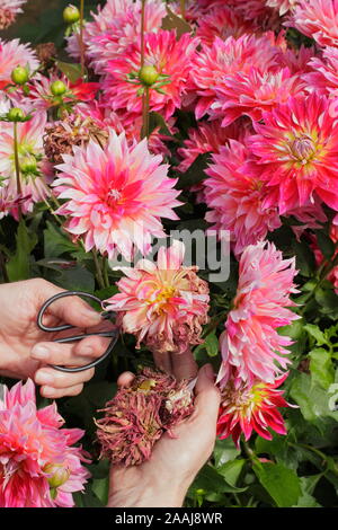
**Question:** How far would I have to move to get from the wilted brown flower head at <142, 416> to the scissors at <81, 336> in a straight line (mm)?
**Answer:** 108

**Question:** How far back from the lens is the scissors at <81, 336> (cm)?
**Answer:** 102.4

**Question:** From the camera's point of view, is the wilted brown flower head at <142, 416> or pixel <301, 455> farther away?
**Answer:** pixel <301, 455>

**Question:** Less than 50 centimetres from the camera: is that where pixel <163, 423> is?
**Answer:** no

